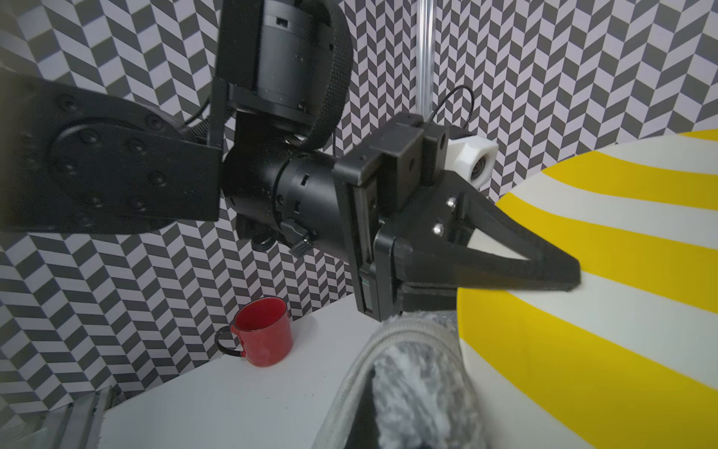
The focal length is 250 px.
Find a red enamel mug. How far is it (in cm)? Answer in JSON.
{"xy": [264, 336], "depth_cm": 42.4}
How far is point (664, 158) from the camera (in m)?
0.13
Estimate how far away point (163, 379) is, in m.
0.47
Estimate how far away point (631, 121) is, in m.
0.36
